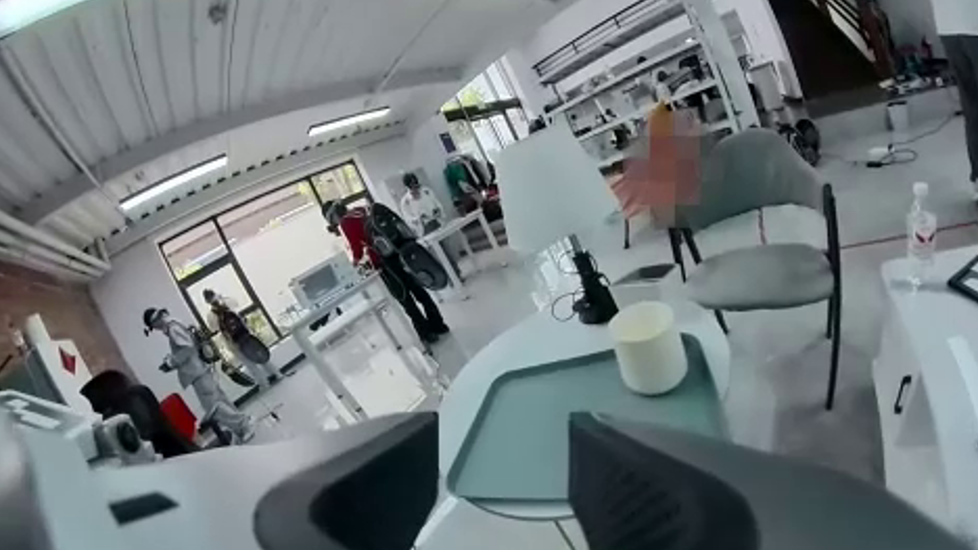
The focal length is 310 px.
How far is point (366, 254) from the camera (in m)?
2.346
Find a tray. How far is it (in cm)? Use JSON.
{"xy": [515, 452], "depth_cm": 37.1}
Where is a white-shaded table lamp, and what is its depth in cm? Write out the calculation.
Location: (556, 195)
Opposite edges: (525, 252), (616, 200)
Size in pixels = sqrt((616 - 525)^2 + (252 - 200)^2) = 105 px
True size ≈ 17.1 cm
Distance = focal length * true size / size in pixels = 310 * 17.1 / 105 = 50.5 cm
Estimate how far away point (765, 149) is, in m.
0.806
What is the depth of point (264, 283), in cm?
376.1
